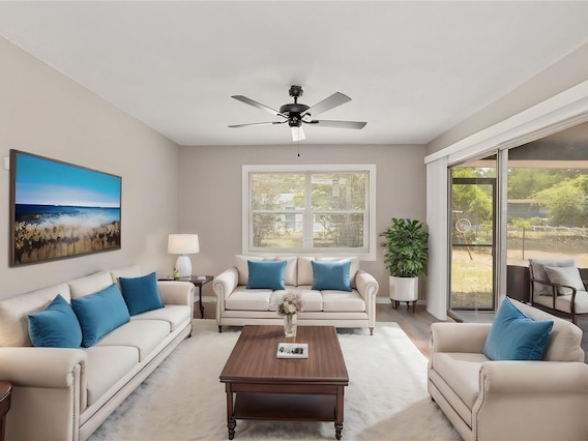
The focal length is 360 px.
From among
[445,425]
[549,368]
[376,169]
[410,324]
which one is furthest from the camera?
[376,169]

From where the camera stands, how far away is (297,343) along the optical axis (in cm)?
313

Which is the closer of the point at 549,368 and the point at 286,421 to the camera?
the point at 549,368

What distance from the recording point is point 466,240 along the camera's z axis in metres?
4.73

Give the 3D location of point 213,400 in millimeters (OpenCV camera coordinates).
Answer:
(-629, 1408, 2858)

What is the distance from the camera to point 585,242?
2774 mm

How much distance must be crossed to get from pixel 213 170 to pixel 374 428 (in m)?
4.72

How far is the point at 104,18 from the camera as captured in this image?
2.26 metres

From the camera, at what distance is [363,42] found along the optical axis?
2580 millimetres

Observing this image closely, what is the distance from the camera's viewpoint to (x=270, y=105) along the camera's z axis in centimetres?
398

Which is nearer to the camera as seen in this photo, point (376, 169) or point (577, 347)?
point (577, 347)

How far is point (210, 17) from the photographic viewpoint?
2248 mm

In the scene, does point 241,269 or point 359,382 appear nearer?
point 359,382

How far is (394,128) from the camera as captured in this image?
501 centimetres

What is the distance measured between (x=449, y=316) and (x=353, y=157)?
2.83 m

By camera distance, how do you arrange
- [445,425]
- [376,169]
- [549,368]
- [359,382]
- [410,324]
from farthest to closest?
1. [376,169]
2. [410,324]
3. [359,382]
4. [445,425]
5. [549,368]

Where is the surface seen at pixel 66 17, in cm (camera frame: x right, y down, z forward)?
(-141, -126, 225)

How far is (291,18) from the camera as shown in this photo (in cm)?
226

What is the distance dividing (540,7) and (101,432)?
3.84 meters

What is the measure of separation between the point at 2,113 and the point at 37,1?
868mm

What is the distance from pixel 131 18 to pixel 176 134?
3.18 meters

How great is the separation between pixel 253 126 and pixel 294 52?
2.20 m

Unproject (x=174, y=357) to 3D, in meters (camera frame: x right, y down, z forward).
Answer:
(-1.21, 1.39, 3.70)
